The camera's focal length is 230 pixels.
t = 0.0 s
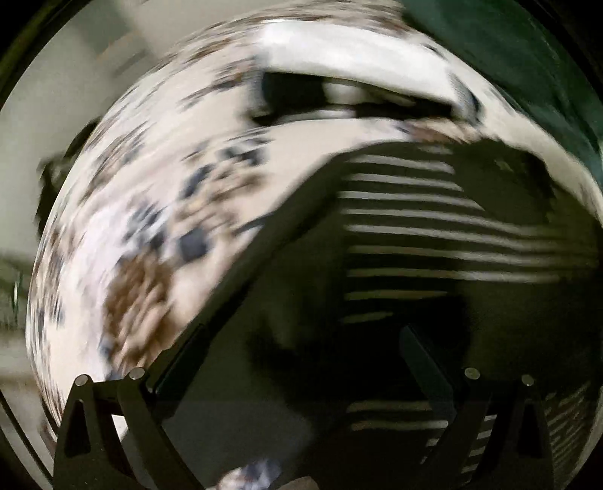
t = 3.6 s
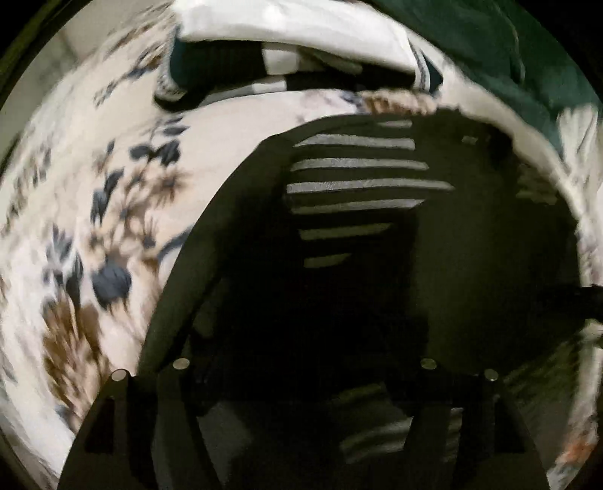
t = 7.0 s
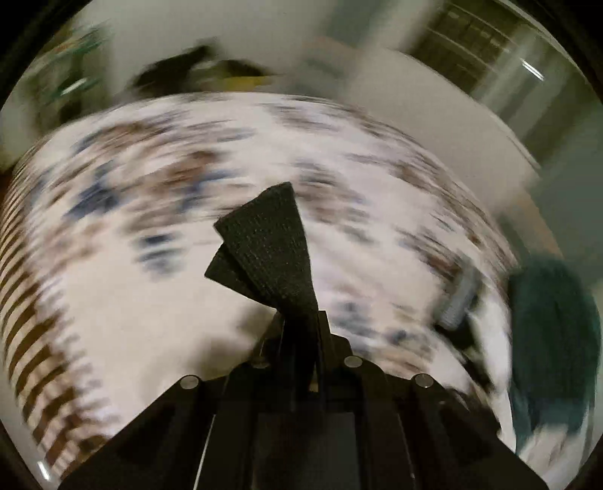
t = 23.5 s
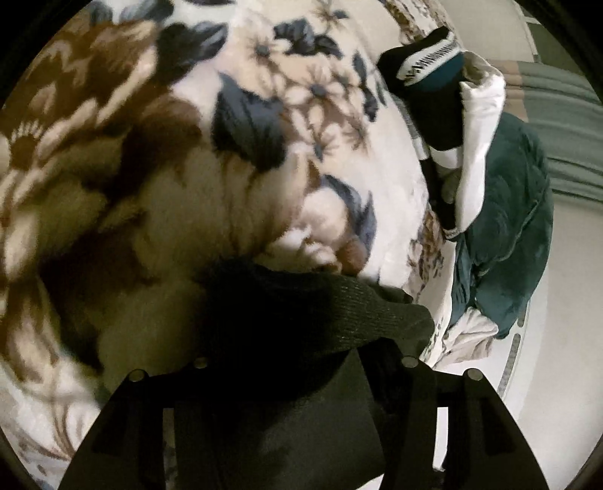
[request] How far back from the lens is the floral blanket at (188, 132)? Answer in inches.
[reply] 3.0 inches
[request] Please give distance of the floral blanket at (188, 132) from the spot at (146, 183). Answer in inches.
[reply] 1.0 inches
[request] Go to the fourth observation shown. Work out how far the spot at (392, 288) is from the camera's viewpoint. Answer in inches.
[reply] 9.1 inches
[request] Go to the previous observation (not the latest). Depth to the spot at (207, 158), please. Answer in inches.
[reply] 14.4 inches
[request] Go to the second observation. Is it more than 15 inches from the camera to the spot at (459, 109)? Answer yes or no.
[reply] No
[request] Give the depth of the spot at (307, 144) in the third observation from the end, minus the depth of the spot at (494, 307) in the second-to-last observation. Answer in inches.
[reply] -7.6 inches
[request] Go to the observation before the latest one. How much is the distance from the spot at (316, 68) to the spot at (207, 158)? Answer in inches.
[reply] 62.2 inches
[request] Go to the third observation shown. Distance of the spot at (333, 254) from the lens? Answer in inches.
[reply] 14.4 inches
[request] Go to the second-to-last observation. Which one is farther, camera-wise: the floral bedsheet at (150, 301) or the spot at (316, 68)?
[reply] The spot at (316, 68)
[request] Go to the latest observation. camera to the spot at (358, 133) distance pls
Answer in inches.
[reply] 5.9 inches
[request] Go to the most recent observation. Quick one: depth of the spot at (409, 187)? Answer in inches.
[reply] 8.9 inches
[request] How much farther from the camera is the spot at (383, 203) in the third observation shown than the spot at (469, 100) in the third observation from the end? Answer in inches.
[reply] 12.1 inches
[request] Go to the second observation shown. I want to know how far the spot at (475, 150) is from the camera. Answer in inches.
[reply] 7.2 inches
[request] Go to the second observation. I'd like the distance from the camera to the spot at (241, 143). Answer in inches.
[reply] 6.9 inches
